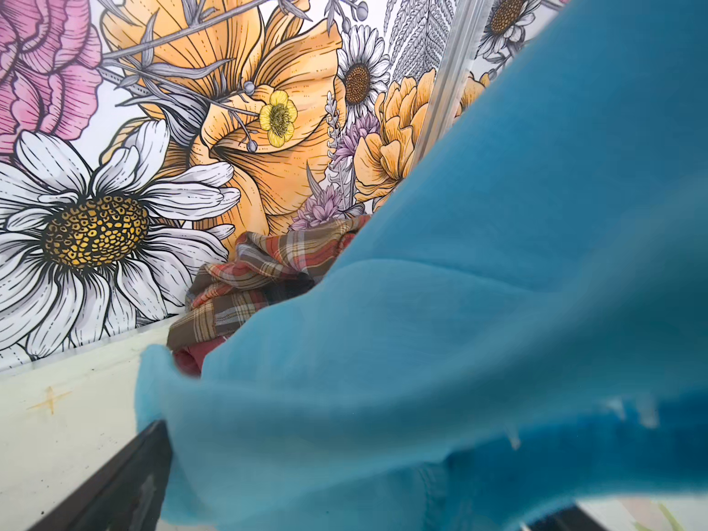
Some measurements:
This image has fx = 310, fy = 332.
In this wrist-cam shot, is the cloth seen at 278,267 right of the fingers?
no
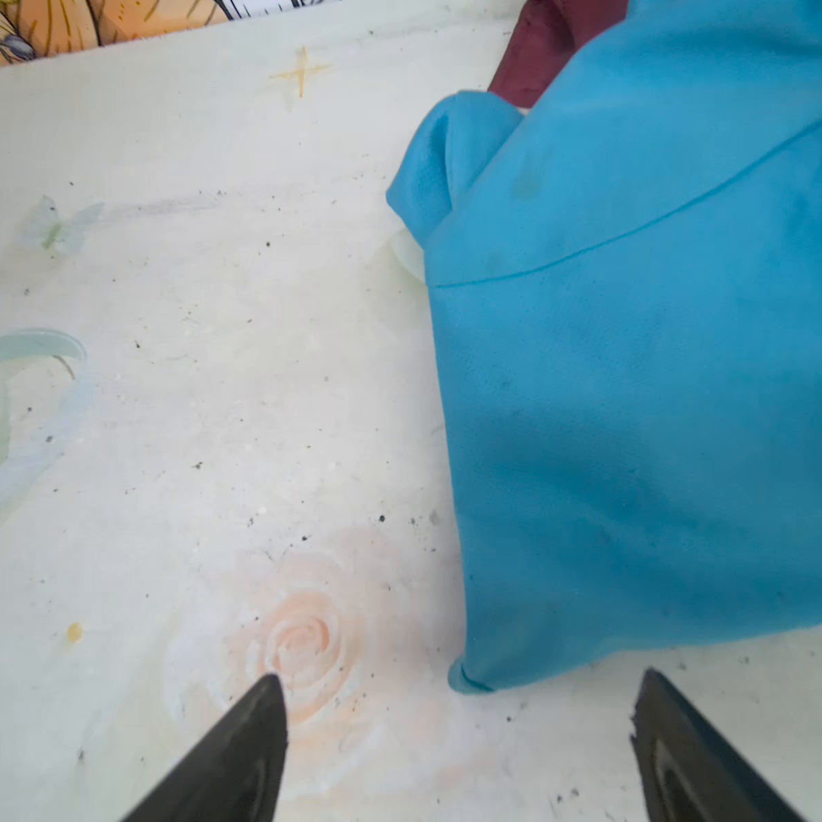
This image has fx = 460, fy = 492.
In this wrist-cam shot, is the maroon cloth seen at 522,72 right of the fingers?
yes
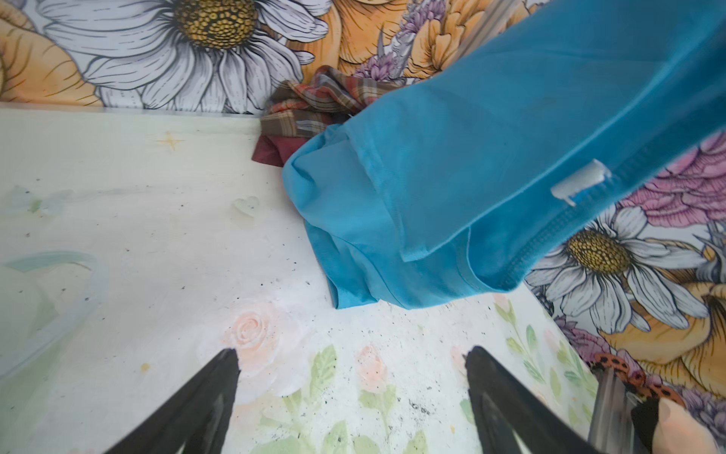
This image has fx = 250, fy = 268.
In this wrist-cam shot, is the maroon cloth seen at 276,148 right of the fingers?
no
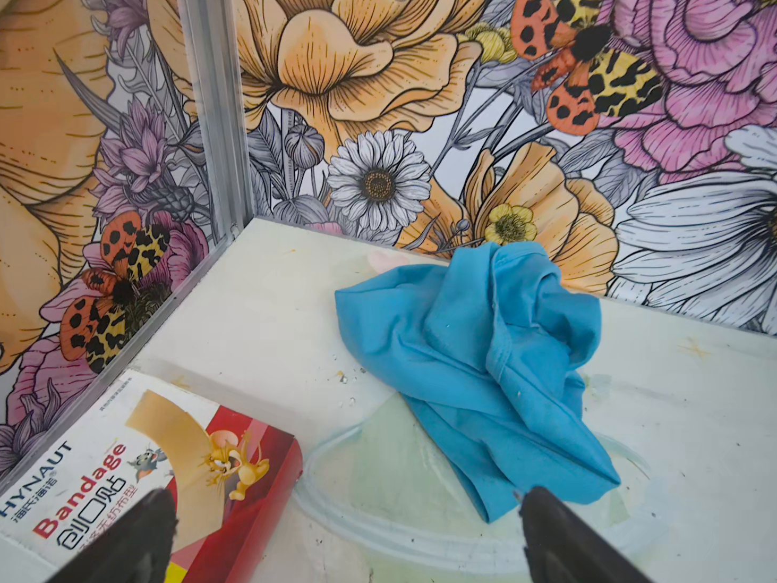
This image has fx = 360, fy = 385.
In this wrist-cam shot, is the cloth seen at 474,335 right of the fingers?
yes
